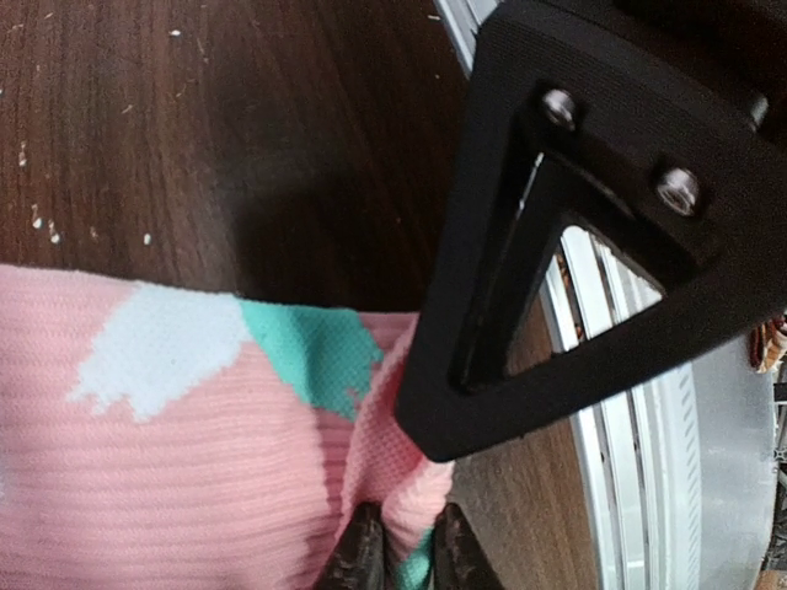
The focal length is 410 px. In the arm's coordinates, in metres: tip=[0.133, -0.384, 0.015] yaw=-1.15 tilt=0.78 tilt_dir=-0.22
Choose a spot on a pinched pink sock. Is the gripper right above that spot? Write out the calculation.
Pinched pink sock: at (194, 439)
Spot straight below the gripper: (408, 521)
Gap right in the image ~ -0.050 m
Gap up in the image ~ 0.021 m
Image right, in the arm's axes = (cos(yaw), sin(yaw)) = (cos(-1.15), sin(-1.15)) = (0.408, -0.913)
Image up, in the arm's axes = (-sin(yaw), cos(yaw)) = (0.913, 0.408)
Move = gap right * image right + gap up * image up = -0.050 * (0.408, -0.913) + 0.021 * (0.913, 0.408) = (-0.001, 0.054) m
New position = tip + move = (0.133, -0.384) + (-0.001, 0.054) = (0.132, -0.330) m
Distance to move = sqrt((-0.001)**2 + 0.054**2) = 0.054 m
Lined up (within 0.02 m)? 0.054 >= 0.02, so no
